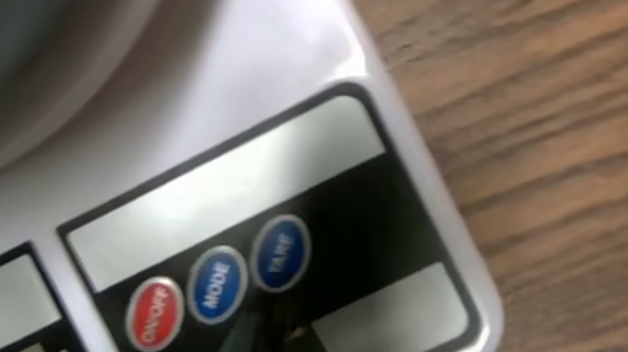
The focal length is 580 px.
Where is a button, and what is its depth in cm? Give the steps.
Position in the image: (217, 283)
Edges: (218, 246), (218, 322)
Size in the image = 322 - 246 = 76 px
Real size ≈ 1.5 cm
Distance from the camera = focal length × real size / size in the image = 580 × 1.5 / 76 = 11.4 cm
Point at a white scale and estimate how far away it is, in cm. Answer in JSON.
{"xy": [331, 48], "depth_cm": 11.2}
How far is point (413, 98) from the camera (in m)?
0.131
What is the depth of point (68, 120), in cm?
11.4
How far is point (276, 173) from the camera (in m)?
0.113
